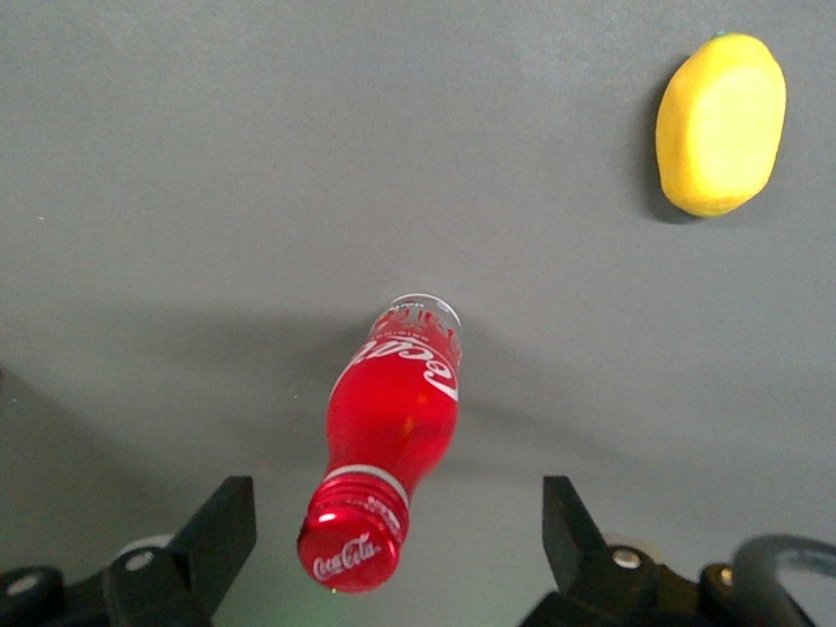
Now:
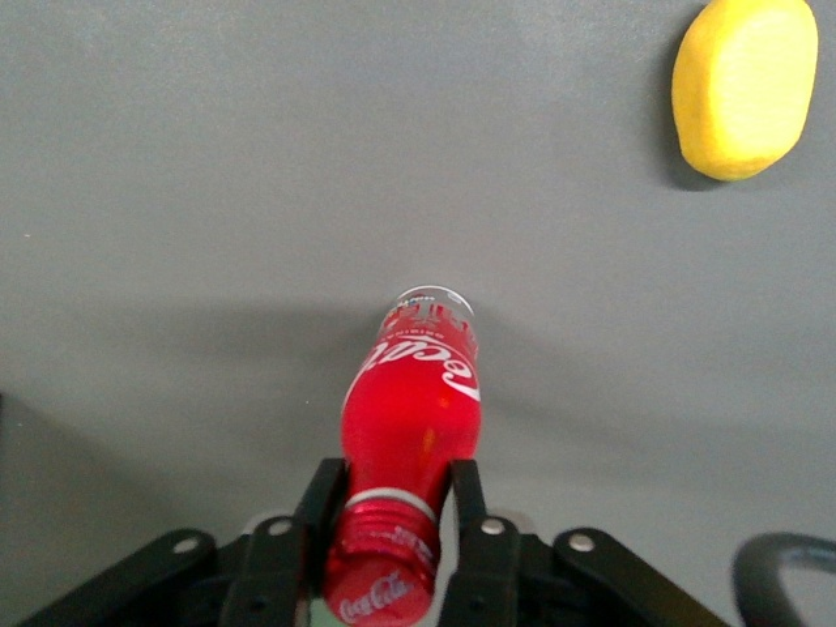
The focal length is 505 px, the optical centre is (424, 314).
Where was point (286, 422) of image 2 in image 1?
[274, 415]
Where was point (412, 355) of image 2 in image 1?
[397, 353]
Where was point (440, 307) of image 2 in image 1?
[429, 314]
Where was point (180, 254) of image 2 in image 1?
[187, 246]
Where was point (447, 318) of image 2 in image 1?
[434, 324]
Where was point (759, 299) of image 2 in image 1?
[727, 329]
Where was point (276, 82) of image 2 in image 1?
[291, 94]
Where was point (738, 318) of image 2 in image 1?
[707, 344]
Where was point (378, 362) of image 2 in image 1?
[365, 357]
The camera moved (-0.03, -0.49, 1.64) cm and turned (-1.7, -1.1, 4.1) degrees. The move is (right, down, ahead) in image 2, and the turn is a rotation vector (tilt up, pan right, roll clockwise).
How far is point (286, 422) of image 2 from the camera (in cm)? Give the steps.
In image 1: (274, 415)
Lens distortion: small
Without the rotation = (274, 415) rotated by (1.7, 1.1, -4.1) degrees = (292, 409)
Shift in y = 409 − 422 = -13 px
Pixels from centre = 409 − 314 = 95 px
Depth = (focal length × move down − pixels from centre × move ahead) ÷ shift = (505 × (-0.49) − 95 × 1.64) ÷ (-13) = (-247.45 − 155.8) ÷ (-13) = -403.25 ÷ (-13) = 31.0 cm
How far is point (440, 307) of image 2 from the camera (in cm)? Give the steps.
In image 1: (429, 314)
Lens distortion: small
Without the rotation = (429, 314) rotated by (1.7, 1.1, -4.1) degrees = (438, 298)
Shift in y = 298 − 307 = -9 px, too small to triangulate
Depth by eye ≈ 23.5 cm
